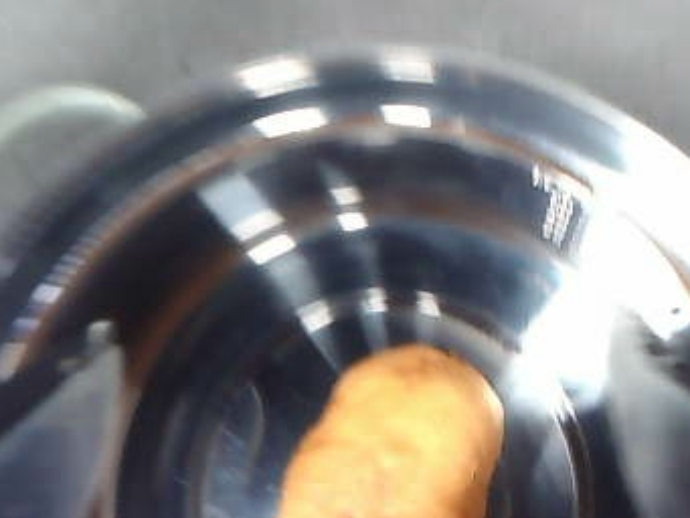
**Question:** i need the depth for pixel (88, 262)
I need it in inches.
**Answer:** 9.9

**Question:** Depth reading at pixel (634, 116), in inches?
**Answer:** 14.6

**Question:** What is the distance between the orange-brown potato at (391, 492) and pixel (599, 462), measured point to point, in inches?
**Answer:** 3.2

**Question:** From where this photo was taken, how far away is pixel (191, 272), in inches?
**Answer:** 11.4

